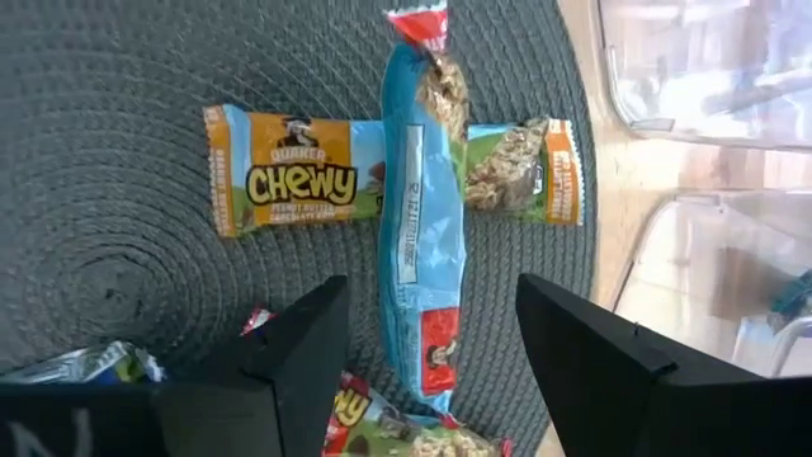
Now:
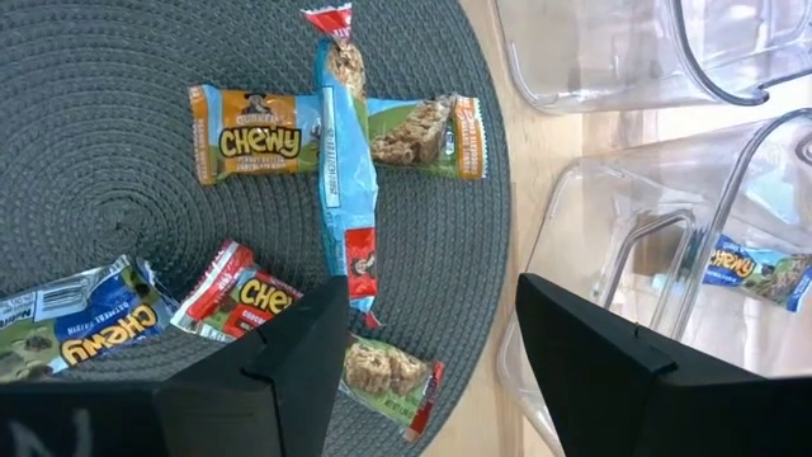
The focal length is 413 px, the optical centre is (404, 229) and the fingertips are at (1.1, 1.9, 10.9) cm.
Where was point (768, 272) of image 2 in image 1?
out of view
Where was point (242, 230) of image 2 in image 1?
[273, 292]
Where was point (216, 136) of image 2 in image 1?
[242, 175]
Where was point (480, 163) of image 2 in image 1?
[574, 206]
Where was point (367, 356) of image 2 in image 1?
[431, 449]
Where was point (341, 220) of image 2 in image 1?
[417, 299]
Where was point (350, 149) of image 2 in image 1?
[438, 208]
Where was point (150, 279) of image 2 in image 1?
[155, 376]
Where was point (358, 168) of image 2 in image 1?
[445, 232]
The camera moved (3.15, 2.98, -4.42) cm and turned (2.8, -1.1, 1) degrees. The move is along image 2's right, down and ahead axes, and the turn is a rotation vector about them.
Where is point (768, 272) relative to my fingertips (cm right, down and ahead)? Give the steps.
In image 1: out of view, so can't triangulate
Depth ≈ 25.1 cm
Right of the camera ≈ 22.4 cm
Down from the camera ≈ 2.7 cm
Offset = (right, down, depth) − fingertips = (22.4, 2.7, 25.1) − (1.1, 1.9, 10.9) = (21.3, 0.8, 14.2) cm
Between the fingers? no
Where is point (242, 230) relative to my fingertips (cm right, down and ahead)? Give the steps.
In image 1: (273, 292)
Lens distortion: small
Corrected for the turn = (273, 292) rotated by (-2.8, 1.1, -1) degrees = (282, 315)
Shift in y = 315 − 230 = 85 px
Pixels from centre = 315 − 229 = 86 px
Depth = (focal length × move down − pixels from centre × move ahead) / shift = (413 × 2.98 − 86 × (-4.42)) / 85 = (1230.74 − (-380.12)) / 85 = 1610.86 / 85 = 19.0 cm
Right of the camera = (x − centre x) × depth / focal length = (242 − 404) × 19.0 / 413 = -7.5 cm
Down from the camera = (y − centre y) × depth / focal length = (230 − 229) × 19.0 / 413 = 0.0 cm
Offset = (right, down, depth) − fingertips = (-7.5, 0.0, 19.0) − (1.1, 1.9, 10.9) = (-8.6, -1.9, 8.1) cm
Between the fingers? no
